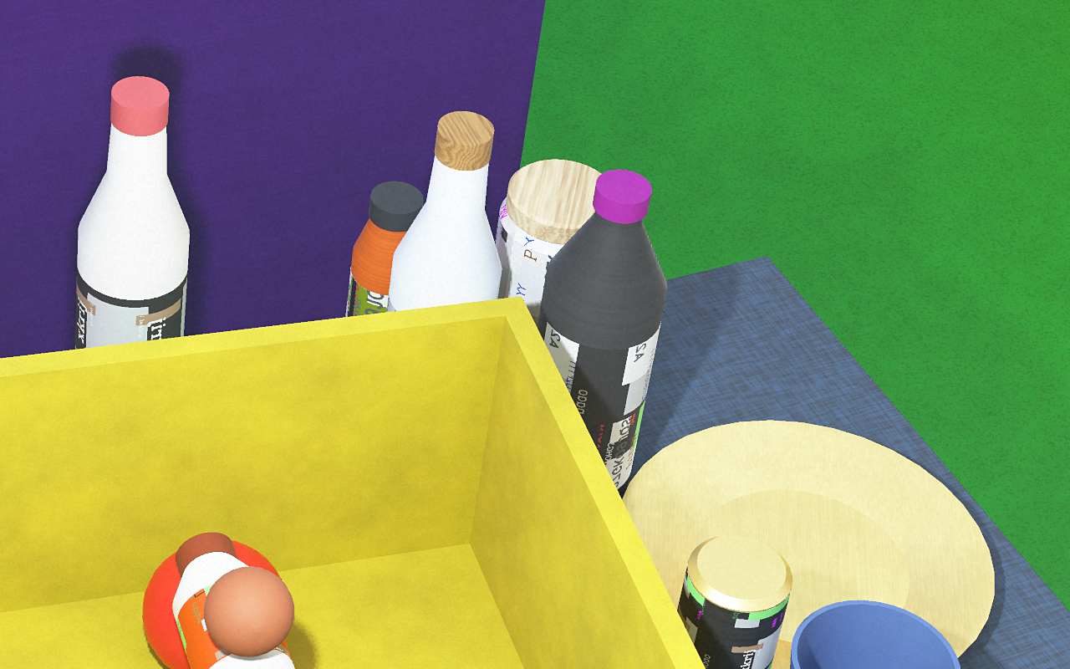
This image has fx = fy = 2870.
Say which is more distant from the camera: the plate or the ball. The plate is deeper.
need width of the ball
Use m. About 0.04 metres across.
